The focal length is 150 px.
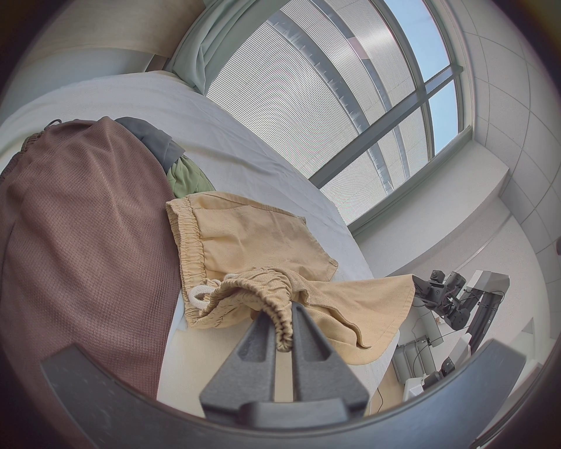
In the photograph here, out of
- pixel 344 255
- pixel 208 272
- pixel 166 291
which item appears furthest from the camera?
pixel 344 255

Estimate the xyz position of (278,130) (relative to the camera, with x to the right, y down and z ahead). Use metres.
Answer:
(-0.017, -0.769, 1.111)

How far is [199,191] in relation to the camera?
0.229m

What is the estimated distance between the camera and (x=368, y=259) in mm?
1887

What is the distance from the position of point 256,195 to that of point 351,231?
1.966 metres

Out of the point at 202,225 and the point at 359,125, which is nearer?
the point at 202,225

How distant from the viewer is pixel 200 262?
169 mm

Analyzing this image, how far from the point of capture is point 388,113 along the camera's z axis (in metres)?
1.084

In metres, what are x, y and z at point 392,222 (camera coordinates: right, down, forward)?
(1.542, -0.041, 1.787)

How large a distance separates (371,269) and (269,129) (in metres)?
2.040

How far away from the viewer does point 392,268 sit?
1.652 meters

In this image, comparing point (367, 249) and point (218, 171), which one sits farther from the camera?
point (367, 249)

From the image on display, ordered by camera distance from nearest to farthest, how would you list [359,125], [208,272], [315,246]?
[208,272]
[315,246]
[359,125]

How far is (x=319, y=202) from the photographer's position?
3.555ft

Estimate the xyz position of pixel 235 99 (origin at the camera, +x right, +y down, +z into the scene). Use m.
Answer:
(-0.312, -0.880, 0.843)

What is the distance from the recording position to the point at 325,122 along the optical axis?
1128mm

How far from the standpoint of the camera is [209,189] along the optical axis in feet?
0.837

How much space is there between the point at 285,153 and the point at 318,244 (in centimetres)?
104.2

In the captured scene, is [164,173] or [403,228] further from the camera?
[403,228]

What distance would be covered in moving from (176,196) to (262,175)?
0.396m

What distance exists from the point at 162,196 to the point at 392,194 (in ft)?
7.454

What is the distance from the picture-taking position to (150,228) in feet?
0.455

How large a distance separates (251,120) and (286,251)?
1093mm
